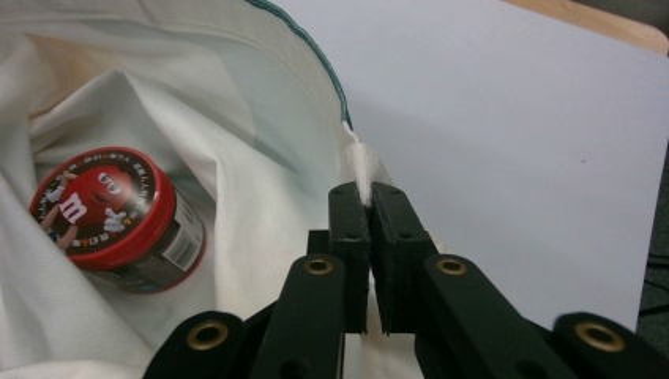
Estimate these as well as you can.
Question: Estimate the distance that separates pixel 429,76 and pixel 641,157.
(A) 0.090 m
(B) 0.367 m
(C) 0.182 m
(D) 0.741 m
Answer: (C)

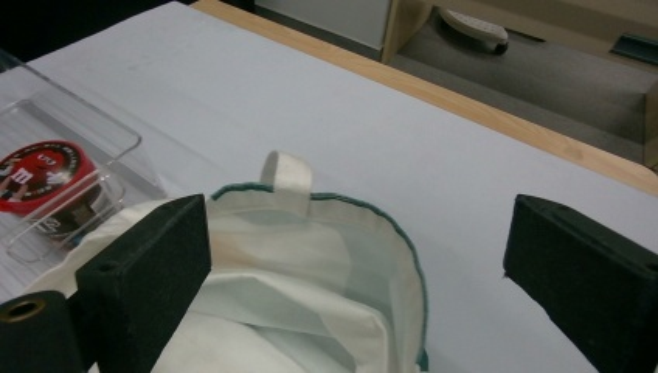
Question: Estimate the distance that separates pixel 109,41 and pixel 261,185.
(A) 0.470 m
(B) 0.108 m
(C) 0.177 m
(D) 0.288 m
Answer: (A)

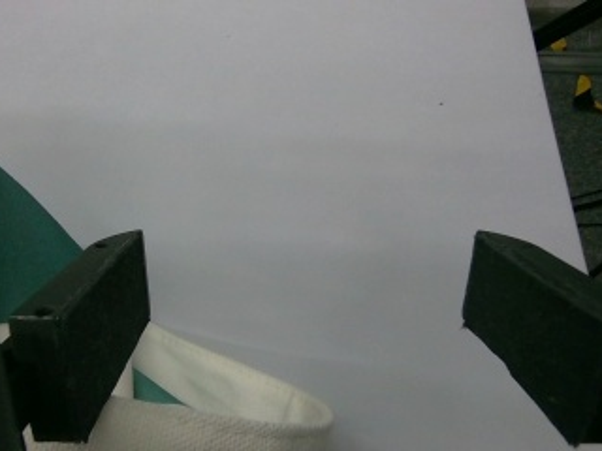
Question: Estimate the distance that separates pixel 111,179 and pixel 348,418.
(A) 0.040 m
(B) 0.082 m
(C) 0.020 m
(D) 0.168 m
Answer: (D)

